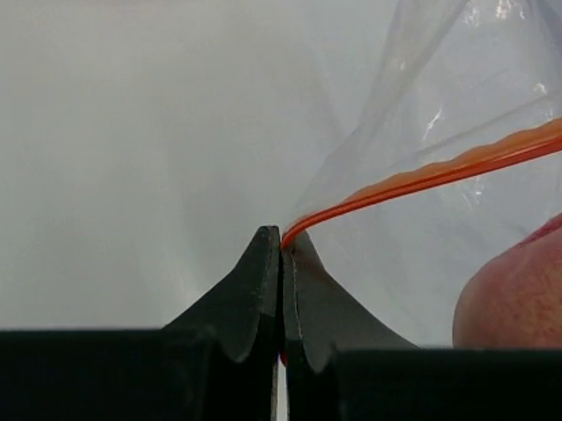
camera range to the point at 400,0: 496 millimetres
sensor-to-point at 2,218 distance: 292 millimetres
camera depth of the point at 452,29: 522 millimetres
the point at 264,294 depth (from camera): 97 millimetres
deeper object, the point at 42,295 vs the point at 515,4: the point at 515,4
